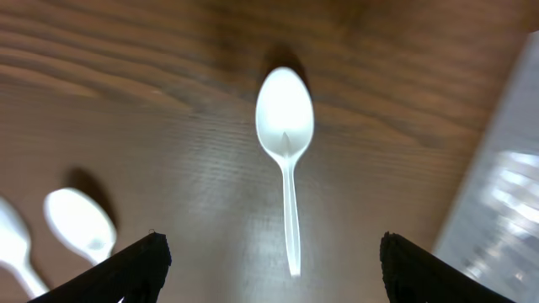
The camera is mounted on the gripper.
in my own camera frame should I move up or down so I'm pointing straight at the white plastic spoon at (285,114)
Reply in plain English. Shift up, then it points at the white plastic spoon at (285,114).
my fingertips and the white utensil handle at (290,207): how far apart? Reply in plain English. Roughly 10.9 cm.
At what distance from the camera does the white plastic spoon at (285,114) appear? Reply in plain English. Around 16.7 cm.
Which direction and how far sideways to align the fingertips with the white plastic spoon at (285,114)? Reply in plain English. It comes to 0.9 cm to the right.
